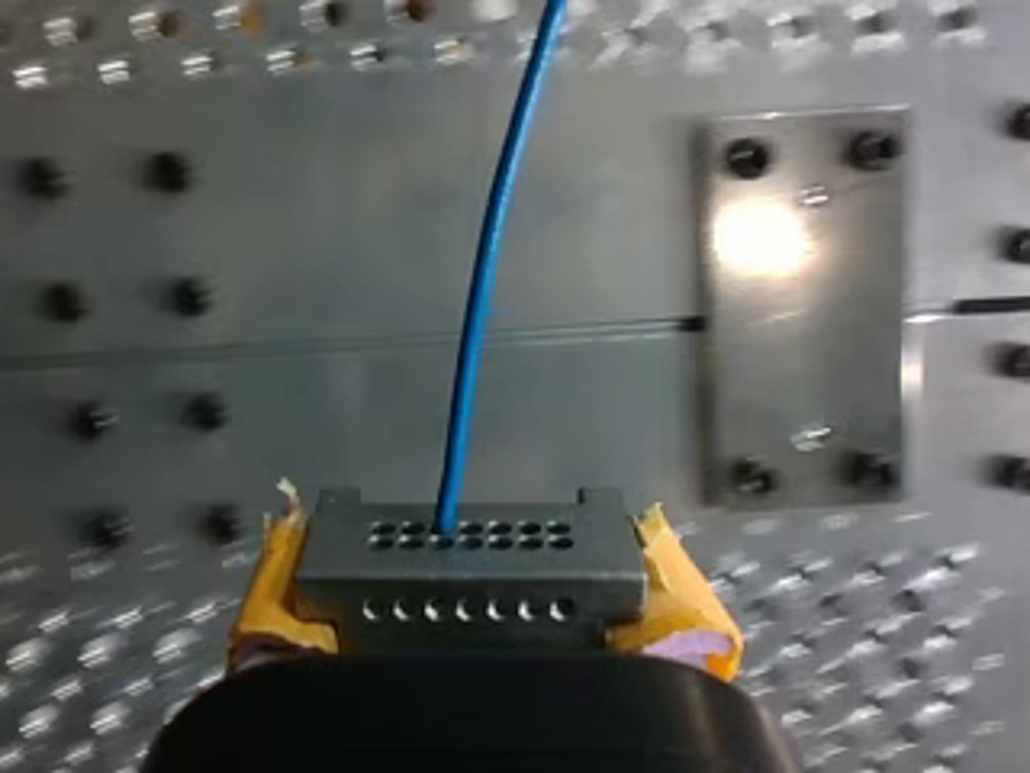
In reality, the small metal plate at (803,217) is 0.05m wide.
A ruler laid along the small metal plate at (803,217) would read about 0.10m.
